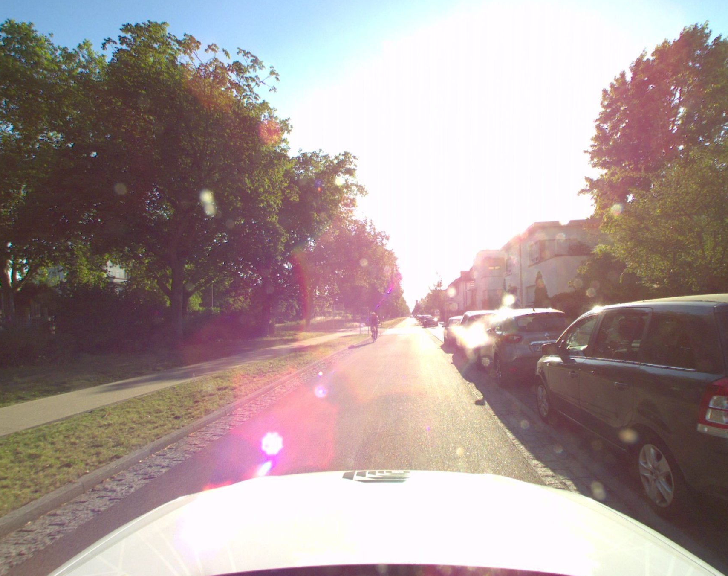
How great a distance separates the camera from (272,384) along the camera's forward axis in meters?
9.18

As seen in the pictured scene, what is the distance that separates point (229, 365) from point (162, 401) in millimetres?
4977

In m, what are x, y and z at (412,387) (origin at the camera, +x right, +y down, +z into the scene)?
(0.98, 2.01, 8.30)

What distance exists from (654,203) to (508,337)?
245 inches

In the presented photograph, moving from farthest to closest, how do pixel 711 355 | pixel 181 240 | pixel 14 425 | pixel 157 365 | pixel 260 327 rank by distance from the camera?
pixel 260 327 → pixel 181 240 → pixel 157 365 → pixel 14 425 → pixel 711 355

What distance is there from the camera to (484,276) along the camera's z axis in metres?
51.3

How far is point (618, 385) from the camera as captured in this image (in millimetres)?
3422

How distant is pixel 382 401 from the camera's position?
718cm

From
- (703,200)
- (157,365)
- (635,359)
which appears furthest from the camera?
(157,365)

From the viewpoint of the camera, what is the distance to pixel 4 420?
584 cm

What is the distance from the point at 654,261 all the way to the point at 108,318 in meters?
16.8

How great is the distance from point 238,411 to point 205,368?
507 cm

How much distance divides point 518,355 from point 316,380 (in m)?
4.61

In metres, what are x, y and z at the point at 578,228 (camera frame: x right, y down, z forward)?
(15.23, -4.11, 29.41)

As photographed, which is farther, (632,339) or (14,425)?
(14,425)

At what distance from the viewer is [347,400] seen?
289 inches

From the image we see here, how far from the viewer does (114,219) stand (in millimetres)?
13046

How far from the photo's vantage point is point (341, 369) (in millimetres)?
11408

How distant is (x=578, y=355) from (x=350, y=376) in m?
6.52

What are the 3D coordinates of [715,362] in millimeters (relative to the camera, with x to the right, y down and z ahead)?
(2232, 466, 2566)

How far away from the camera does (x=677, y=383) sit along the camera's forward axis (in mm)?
2800

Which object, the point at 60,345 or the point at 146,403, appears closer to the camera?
the point at 146,403

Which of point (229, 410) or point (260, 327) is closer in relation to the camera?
point (229, 410)
